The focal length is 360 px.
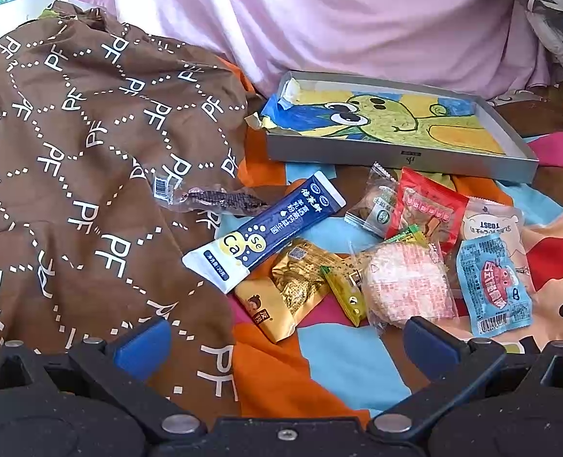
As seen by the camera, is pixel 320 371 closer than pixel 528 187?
Yes

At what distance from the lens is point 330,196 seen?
0.375m

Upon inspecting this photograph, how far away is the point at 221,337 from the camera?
0.203 metres

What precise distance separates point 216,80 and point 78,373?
41.4cm

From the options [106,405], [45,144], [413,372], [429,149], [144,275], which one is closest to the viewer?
[106,405]

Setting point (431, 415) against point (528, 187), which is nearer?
point (431, 415)

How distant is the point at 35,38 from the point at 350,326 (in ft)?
1.611

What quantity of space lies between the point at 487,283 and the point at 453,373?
246mm

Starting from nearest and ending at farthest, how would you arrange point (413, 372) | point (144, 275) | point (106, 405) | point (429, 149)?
point (106, 405) → point (413, 372) → point (144, 275) → point (429, 149)

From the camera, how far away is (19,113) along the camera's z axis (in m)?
0.286

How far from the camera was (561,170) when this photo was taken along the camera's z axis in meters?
0.389

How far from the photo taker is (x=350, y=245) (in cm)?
34.6

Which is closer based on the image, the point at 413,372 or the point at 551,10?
the point at 413,372

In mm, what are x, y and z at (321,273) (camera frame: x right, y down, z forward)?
(35, 39, 310)

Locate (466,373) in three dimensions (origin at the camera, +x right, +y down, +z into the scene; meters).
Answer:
(0.045, 0.035, 0.075)

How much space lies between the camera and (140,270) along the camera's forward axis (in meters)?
0.267

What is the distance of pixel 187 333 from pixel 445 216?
0.282 metres

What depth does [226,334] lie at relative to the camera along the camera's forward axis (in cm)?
20.5

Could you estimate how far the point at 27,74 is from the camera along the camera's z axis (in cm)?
31.2

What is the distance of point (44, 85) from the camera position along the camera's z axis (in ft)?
1.072

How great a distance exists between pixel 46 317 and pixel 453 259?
35.5 cm

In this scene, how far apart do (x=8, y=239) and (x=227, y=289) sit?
0.177 metres

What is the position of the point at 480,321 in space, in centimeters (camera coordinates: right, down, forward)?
(17.1, 8.0, 27.0)
